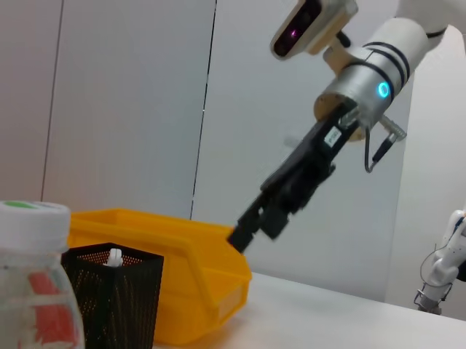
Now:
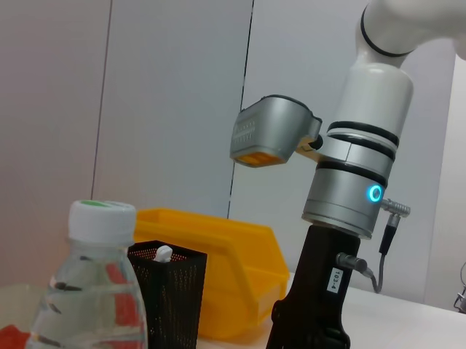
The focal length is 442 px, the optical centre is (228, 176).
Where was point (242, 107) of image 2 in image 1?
[205, 105]
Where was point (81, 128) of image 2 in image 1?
[30, 123]
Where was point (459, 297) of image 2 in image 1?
[418, 293]
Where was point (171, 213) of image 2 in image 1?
[129, 213]
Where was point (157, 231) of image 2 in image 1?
[112, 233]
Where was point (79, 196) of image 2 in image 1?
[28, 196]
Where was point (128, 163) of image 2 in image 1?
[82, 161]
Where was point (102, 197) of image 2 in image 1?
[53, 197]
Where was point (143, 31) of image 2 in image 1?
[98, 22]
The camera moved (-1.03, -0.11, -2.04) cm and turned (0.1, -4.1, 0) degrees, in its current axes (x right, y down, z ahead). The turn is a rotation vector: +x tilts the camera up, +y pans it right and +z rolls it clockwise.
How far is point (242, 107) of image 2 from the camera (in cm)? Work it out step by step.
Same point in image 1: (205, 105)
Lens distortion: small
Corrected for the turn = (205, 105) rotated by (-0.1, 4.1, 0) degrees = (237, 106)
Shift in x = 237 - 242 = -5 px, too small to triangulate
Estimated depth ≈ 96.0 cm
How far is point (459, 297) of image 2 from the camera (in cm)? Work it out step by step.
Same point in image 1: (418, 293)
Lens distortion: small
Corrected for the turn = (418, 293) rotated by (-0.1, 4.1, 0) degrees = (457, 298)
Shift in x = 457 - 459 = -2 px, too small to triangulate
Estimated depth ≈ 191.2 cm
